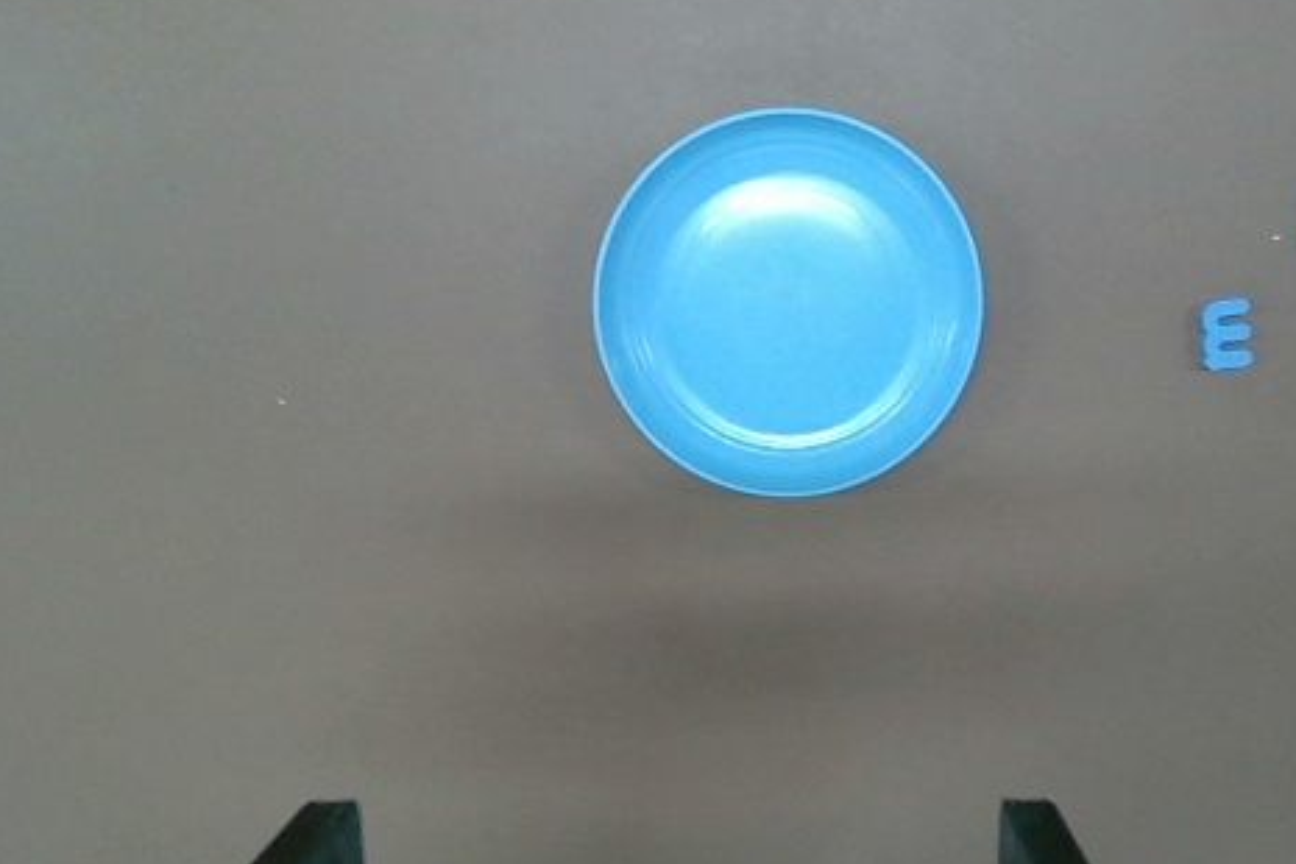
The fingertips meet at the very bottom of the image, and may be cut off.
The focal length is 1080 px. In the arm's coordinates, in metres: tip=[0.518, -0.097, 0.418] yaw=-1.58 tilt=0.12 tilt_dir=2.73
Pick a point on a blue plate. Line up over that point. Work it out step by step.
Blue plate: at (790, 302)
Spot straight below the gripper: (770, 377)
Offset right in the image ≈ 0.011 m
Offset up in the image ≈ 0.039 m
Image right, in the arm's axes = (cos(yaw), sin(yaw)) = (cos(-1.58), sin(-1.58)) = (-0.009, -1.000)
Image up, in the arm's axes = (-sin(yaw), cos(yaw)) = (1.000, -0.009)
Move = offset right × image right + offset up × image up = 0.011 × (-0.009, -1.000) + 0.039 × (1.000, -0.009) = (0.039, -0.011) m
New position = tip + move = (0.518, -0.097) + (0.039, -0.011) = (0.557, -0.108) m
Distance to move = √(0.039² + (-0.011)²) = 0.041 m
Lined up to begin with (within 0.02 m)? 0.041 ≥ 0.02, so no
